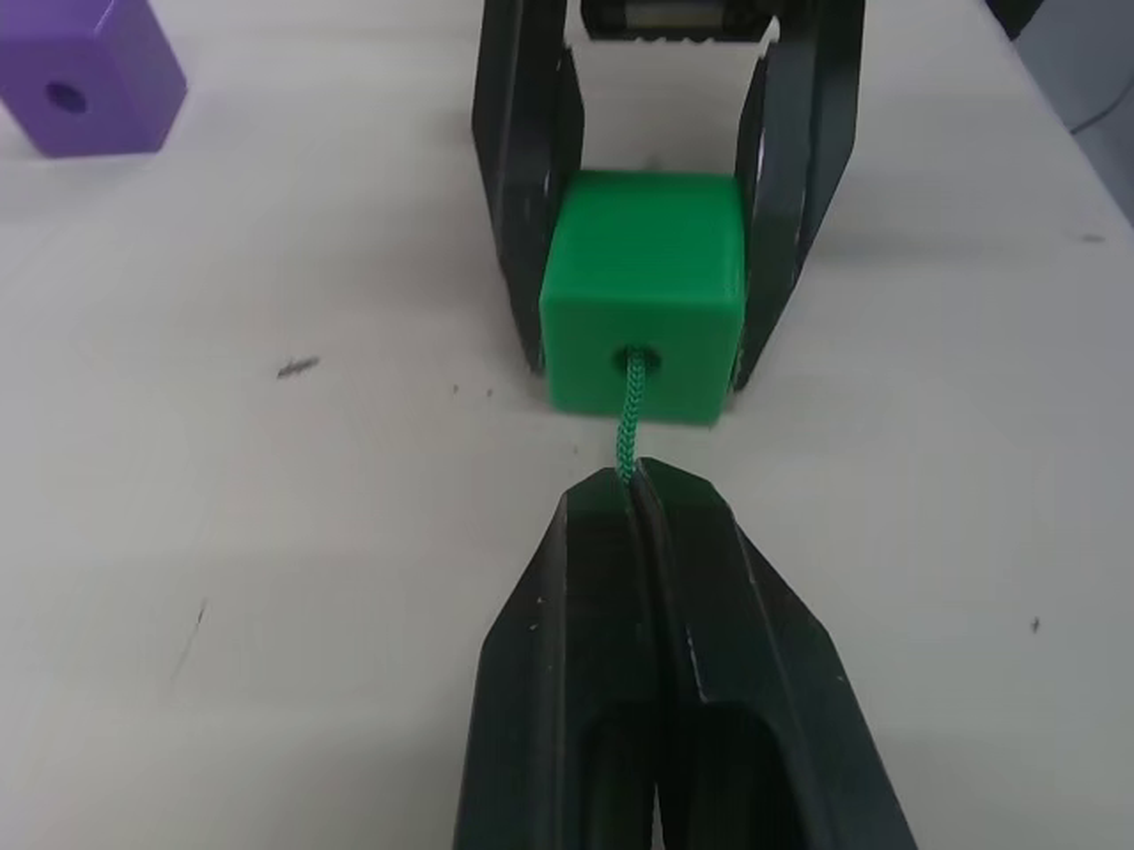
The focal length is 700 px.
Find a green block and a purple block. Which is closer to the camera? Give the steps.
Green block: pixel (644, 273), depth ≈ 9.7 cm
Purple block: pixel (93, 80), depth ≈ 14.6 cm
Compare the depths: 9.7 < 14.6
Closer: green block
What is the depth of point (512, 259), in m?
0.11
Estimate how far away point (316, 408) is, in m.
0.12
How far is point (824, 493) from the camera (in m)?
0.11
